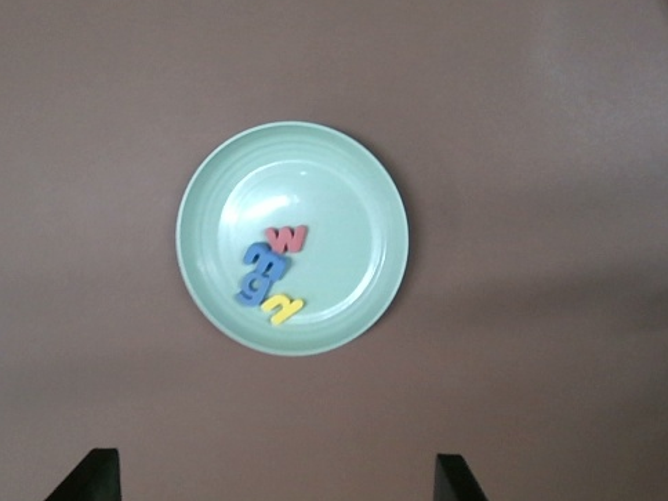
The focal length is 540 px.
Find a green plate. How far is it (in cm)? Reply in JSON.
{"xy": [342, 210], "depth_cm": 46.6}
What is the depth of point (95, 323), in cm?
51.4
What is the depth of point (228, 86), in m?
0.466
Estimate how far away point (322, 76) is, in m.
0.456
